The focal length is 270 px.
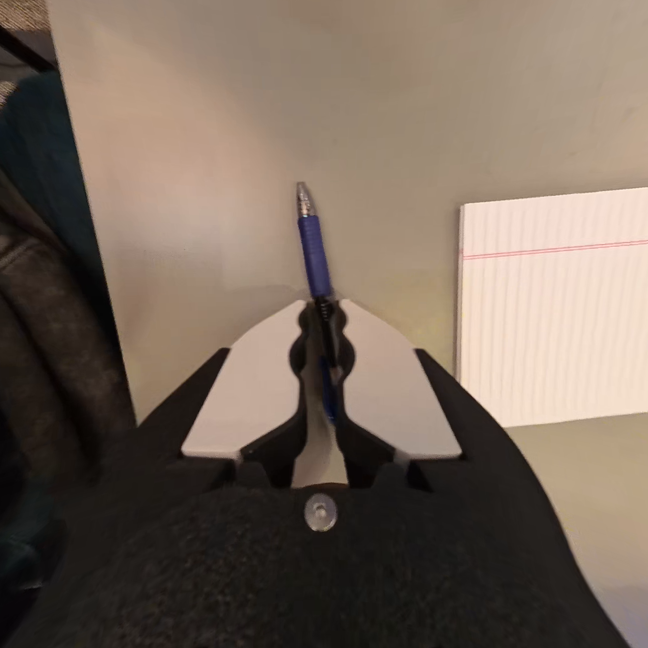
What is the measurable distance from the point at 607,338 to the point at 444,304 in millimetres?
98

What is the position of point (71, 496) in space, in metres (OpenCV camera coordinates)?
(-0.221, 0.151, 0.238)

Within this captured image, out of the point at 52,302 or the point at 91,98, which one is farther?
the point at 52,302

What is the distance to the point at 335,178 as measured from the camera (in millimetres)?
135

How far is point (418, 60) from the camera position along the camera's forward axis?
0.126 meters

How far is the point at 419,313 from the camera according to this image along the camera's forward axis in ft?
0.495

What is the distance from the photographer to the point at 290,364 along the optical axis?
0.289ft

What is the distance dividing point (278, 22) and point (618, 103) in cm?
16.6

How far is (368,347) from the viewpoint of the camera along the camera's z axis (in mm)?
95

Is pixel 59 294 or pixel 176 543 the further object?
pixel 59 294

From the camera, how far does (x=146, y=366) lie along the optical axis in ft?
0.491

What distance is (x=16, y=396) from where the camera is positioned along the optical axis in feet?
0.698

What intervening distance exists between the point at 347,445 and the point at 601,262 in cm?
17.4

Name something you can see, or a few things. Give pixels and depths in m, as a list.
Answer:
- pen (313, 252): 0.132 m

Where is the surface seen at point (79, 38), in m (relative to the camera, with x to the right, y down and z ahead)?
(-0.107, -0.124, 0.118)

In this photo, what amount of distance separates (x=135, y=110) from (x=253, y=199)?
0.209 ft

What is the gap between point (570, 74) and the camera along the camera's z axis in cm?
12.9

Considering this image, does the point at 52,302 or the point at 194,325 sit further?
the point at 52,302
